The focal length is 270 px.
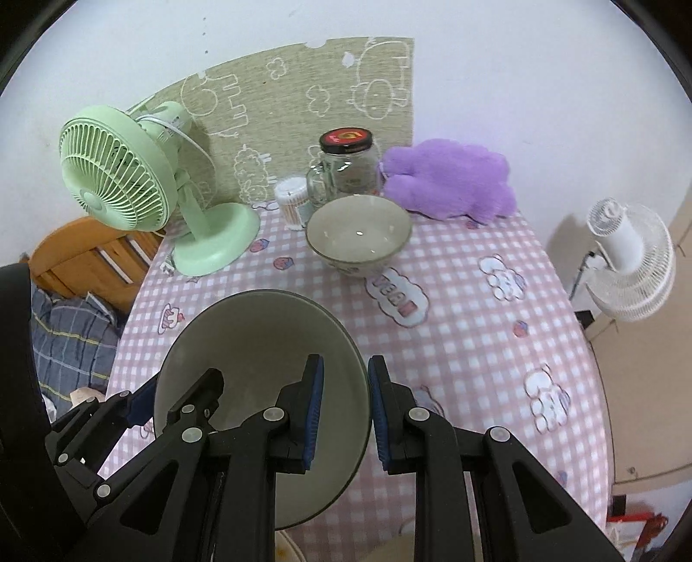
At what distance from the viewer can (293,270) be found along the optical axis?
36.7cm

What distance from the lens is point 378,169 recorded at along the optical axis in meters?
0.341

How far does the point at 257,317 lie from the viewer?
138 millimetres

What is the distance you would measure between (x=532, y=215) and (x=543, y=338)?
384 mm

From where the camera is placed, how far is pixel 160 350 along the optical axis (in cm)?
31.4

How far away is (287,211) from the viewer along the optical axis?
387 mm

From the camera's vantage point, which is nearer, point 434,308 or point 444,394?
point 444,394

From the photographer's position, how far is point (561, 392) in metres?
0.224

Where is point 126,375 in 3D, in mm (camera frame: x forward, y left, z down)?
(292, 331, 121)

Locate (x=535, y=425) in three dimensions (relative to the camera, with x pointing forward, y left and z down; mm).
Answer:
(211, -211, 142)

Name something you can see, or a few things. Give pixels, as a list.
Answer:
- white floor fan (627, 260)

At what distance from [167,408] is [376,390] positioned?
121 mm

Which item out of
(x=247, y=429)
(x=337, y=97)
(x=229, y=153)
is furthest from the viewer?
(x=229, y=153)

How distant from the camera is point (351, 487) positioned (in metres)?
0.208

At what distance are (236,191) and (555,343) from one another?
58.5 cm

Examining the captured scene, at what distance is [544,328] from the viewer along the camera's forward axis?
0.274m

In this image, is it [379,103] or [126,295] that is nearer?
[379,103]

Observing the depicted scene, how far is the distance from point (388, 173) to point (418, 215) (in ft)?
0.273
